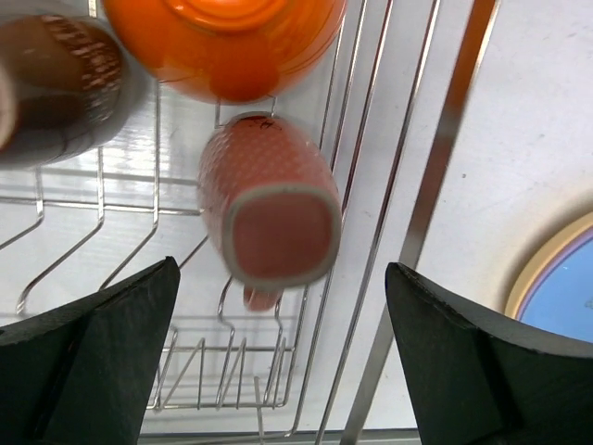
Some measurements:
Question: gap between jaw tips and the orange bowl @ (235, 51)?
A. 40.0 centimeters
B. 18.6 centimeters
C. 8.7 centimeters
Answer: C.

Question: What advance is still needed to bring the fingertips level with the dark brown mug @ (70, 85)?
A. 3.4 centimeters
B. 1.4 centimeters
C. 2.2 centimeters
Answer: A.

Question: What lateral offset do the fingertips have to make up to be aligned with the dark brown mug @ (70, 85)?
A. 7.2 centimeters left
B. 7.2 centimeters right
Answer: A.

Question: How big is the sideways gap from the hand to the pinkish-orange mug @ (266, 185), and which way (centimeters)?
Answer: 0.4 centimeters left

